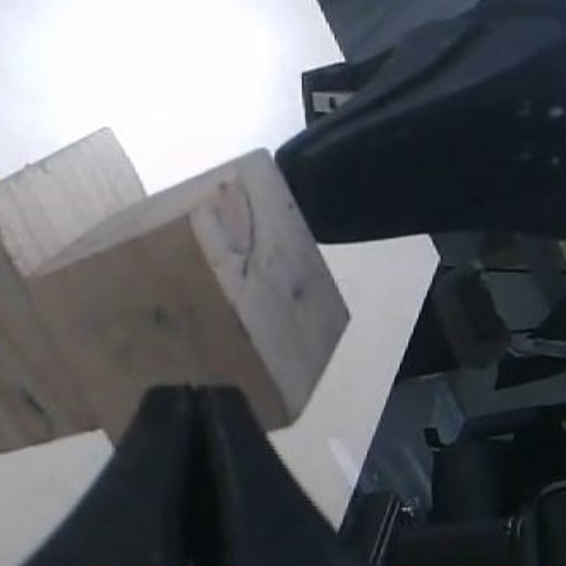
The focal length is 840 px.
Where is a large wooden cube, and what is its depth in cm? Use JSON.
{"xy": [204, 287], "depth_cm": 13.8}
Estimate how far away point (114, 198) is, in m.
0.186
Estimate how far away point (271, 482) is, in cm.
8.9
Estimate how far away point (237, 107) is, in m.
0.653
